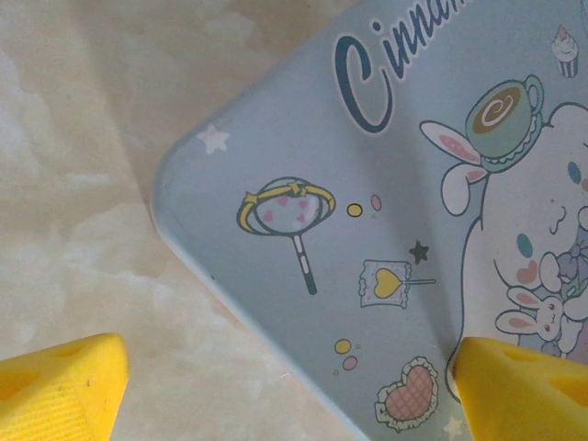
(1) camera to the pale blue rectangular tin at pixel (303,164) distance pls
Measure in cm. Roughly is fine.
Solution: about 9 cm
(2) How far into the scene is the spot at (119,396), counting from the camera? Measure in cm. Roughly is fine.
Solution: about 9 cm
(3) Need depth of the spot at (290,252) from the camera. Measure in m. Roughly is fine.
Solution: about 0.08 m
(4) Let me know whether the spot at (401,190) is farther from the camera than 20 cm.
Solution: no
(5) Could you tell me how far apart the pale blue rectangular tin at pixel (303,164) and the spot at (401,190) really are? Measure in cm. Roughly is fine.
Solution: about 3 cm
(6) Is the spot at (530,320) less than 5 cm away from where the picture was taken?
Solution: no
